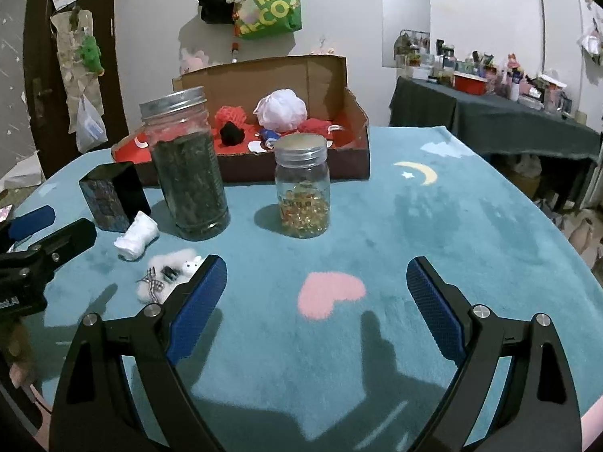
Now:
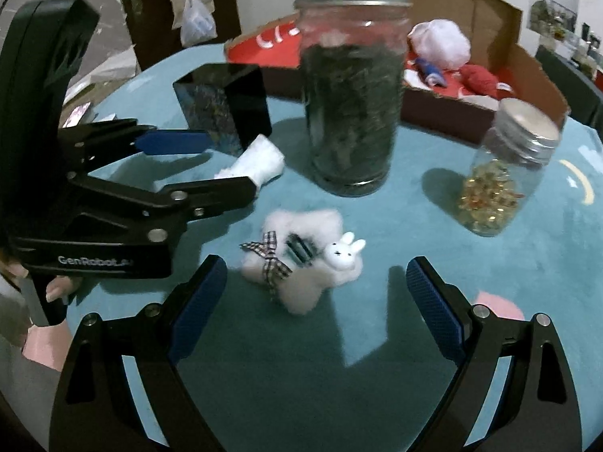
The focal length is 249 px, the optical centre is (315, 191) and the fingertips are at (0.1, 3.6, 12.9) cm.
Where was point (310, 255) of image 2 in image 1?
[176, 275]
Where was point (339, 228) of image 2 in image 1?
[192, 255]
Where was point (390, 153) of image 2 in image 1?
[220, 202]
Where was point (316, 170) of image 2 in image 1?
[179, 228]
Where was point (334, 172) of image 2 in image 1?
[187, 224]
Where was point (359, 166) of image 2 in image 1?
[201, 216]
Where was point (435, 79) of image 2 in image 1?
[272, 142]
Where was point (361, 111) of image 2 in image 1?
[187, 177]
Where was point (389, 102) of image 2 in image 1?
[204, 166]
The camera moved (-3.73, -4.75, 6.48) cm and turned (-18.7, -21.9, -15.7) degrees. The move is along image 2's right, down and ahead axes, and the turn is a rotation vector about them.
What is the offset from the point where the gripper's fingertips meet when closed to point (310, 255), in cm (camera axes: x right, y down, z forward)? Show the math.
In image 1: (176, 275)
Lens distortion: too large to triangulate
Depth ≈ 12.0 cm
Right of the camera = (x − centre x) × depth / focal length = (310 − 315) × 12.0 / 249 = -0.2 cm
Down from the camera = (y − centre y) × depth / focal length = (255 − 191) × 12.0 / 249 = 3.1 cm
From the fingertips = (right, down, depth) − fingertips = (-0.2, 3.1, 12.0) − (0.1, 3.6, 12.9) = (-0.3, -0.5, -0.9) cm
Would the fingertips close on that exact spot? yes
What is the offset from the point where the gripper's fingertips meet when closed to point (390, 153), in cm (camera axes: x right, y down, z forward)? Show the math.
In image 1: (220, 202)
Lens distortion: too large to triangulate
Depth ≈ 14.8 cm
Right of the camera ≈ 4.7 cm
Down from the camera ≈ -2.3 cm
From the fingertips = (right, down, depth) − fingertips = (4.7, -2.3, 14.8) − (0.1, 3.6, 12.9) = (4.6, -5.9, 1.9) cm
Would the fingertips close on that exact spot? no
